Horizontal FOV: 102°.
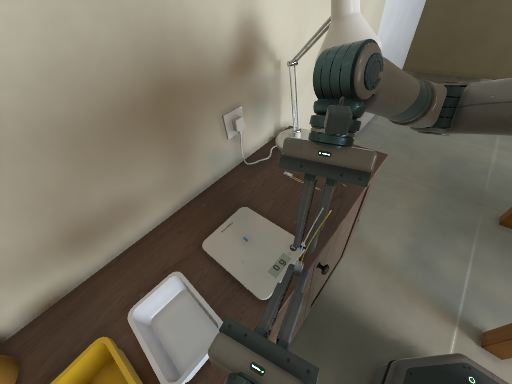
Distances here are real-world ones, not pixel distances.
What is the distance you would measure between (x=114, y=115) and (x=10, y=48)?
0.15m

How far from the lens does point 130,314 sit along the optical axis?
40.0cm

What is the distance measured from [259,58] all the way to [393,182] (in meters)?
1.57

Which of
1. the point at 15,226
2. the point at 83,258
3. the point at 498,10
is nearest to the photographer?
the point at 15,226

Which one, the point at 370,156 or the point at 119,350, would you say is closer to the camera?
the point at 370,156

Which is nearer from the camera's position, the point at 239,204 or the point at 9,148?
the point at 9,148

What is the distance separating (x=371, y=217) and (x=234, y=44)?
4.629ft

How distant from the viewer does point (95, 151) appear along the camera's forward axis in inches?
17.01

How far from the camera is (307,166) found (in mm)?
310

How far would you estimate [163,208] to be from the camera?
0.62 metres

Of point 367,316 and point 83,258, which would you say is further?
point 367,316

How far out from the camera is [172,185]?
2.002 ft

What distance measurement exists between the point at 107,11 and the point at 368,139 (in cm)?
230.5

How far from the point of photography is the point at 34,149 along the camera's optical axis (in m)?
0.36

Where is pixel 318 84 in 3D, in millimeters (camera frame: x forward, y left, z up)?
(285, -85, 146)

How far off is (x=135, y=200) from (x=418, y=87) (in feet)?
2.12

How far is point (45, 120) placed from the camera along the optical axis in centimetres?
35.9

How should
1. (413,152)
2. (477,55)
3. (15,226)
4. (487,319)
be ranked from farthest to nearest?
(477,55)
(413,152)
(487,319)
(15,226)

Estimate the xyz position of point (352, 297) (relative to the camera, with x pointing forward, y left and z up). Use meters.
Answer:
(1.153, -0.532, -0.581)

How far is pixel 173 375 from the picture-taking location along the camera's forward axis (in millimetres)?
358

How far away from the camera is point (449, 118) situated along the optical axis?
1.385 ft

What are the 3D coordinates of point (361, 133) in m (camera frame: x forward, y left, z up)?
(2.253, -1.136, 0.630)

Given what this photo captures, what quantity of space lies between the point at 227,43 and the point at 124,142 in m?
0.37
